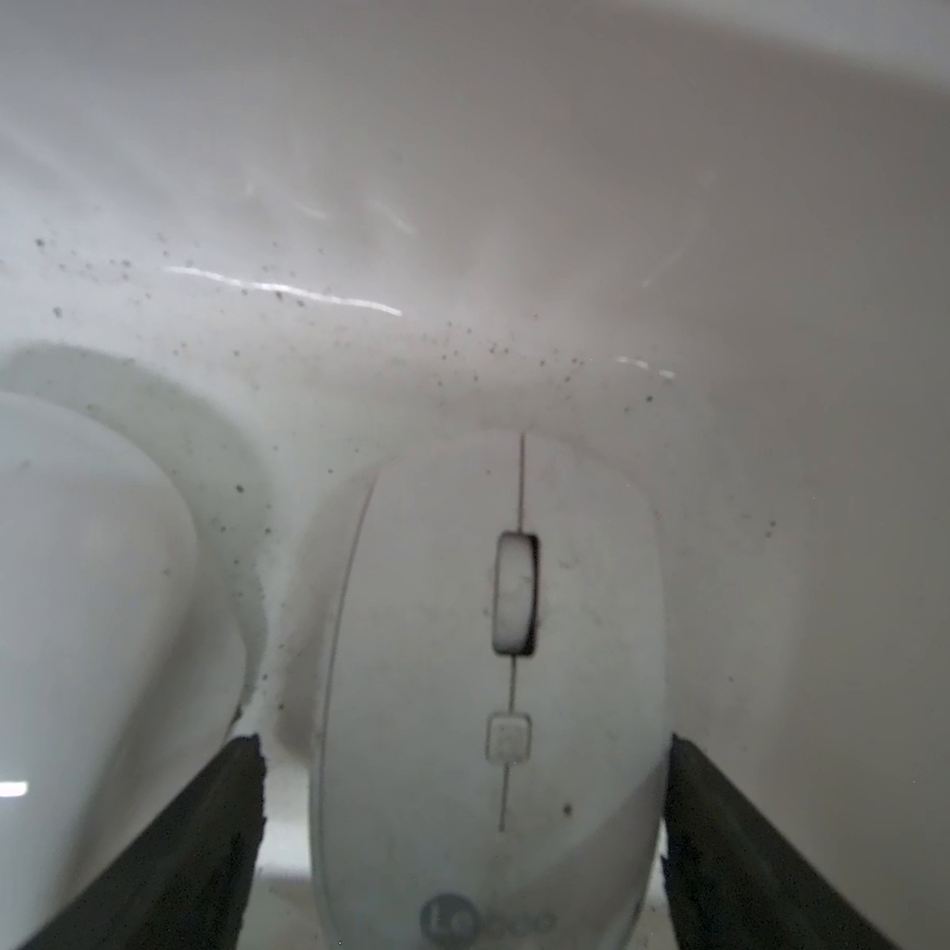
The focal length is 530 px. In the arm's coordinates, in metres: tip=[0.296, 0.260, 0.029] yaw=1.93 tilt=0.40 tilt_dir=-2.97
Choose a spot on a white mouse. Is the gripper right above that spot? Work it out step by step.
White mouse: at (493, 723)
Spot straight below the gripper: (464, 774)
Gap right in the image ~ 0.003 m
Gap up in the image ~ 0.016 m
Image right, in the arm's axes = (cos(yaw), sin(yaw)) = (cos(1.93), sin(1.93)) = (-0.352, 0.936)
Image up, in the arm's axes = (-sin(yaw), cos(yaw)) = (-0.936, -0.352)
Move = gap right * image right + gap up * image up = 0.003 * (-0.352, 0.936) + 0.016 * (-0.936, -0.352) = (-0.016, -0.003) m
New position = tip + move = (0.296, 0.260) + (-0.016, -0.003) = (0.280, 0.257) m
Distance to move = sqrt((-0.016)**2 + (-0.003)**2) = 0.016 m
Lined up (within 0.02 m)? 0.016 < 0.02, so yes
